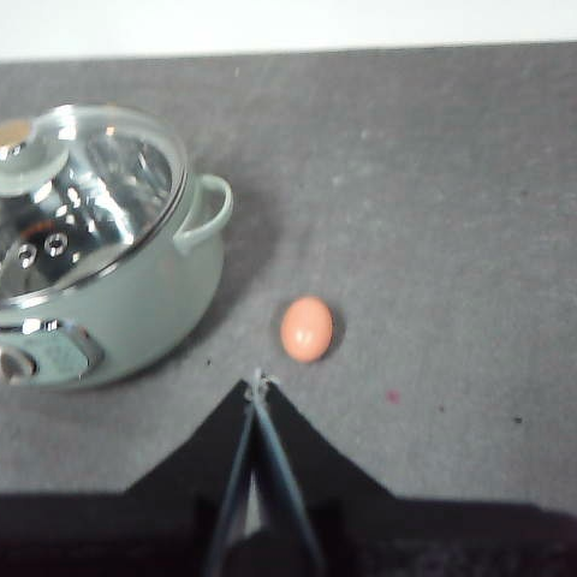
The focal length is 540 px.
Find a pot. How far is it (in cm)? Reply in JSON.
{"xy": [72, 265], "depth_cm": 52.7}
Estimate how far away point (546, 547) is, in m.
0.053
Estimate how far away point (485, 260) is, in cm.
48.5
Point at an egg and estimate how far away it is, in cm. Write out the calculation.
Pixel: (305, 326)
Edge pixels: (307, 296), (307, 362)
Apparent span = 362 − 296 = 66 px
Actual span ≈ 5.5 cm
Distance from the camera = focal length × actual span ÷ apparent span = 540 × 5.5 ÷ 66 = 45.0 cm
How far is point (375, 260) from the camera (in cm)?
50.9
